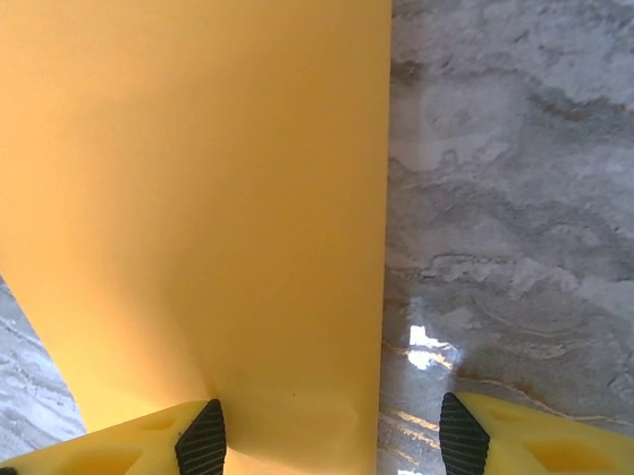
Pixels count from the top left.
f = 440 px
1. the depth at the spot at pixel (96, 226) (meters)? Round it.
0.11 m
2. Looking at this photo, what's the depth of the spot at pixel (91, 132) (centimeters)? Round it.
10 cm
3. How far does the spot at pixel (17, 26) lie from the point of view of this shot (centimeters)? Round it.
10 cm
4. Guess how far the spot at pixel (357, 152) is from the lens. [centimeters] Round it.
8 cm
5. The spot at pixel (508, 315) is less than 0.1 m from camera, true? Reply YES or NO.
YES
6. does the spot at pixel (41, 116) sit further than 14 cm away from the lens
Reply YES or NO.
NO
